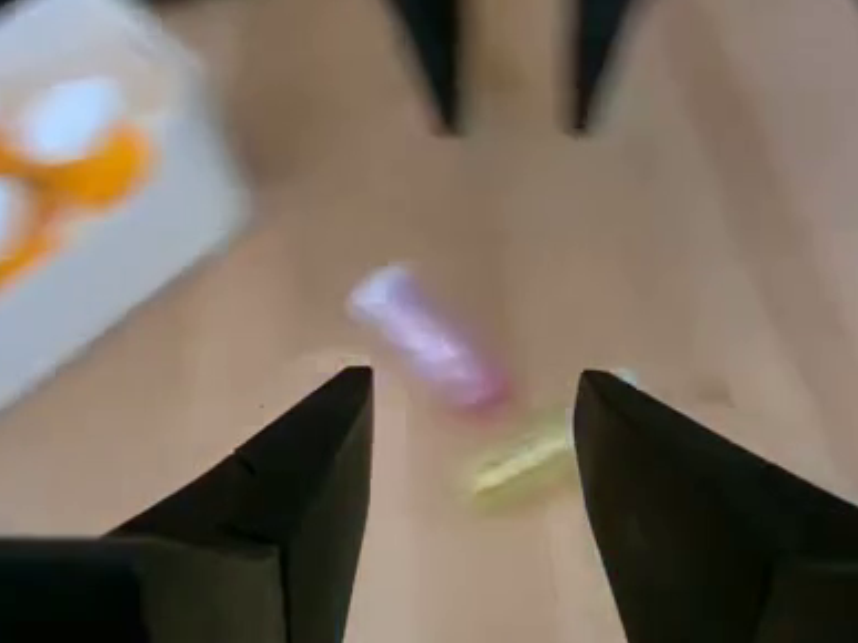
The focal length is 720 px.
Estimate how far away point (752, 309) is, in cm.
26.9
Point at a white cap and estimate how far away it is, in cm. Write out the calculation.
Position in the image: (74, 116)
Edges: (31, 159), (109, 81)
Apparent size = sqrt((109 - 31)**2 + (159 - 81)**2) = 110 px
Actual size ~ 4.9 cm
Distance = focal length * actual size / apparent size = 720 * 4.9 / 110 = 32.1 cm
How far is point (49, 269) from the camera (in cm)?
28.6
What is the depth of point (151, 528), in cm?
6.1
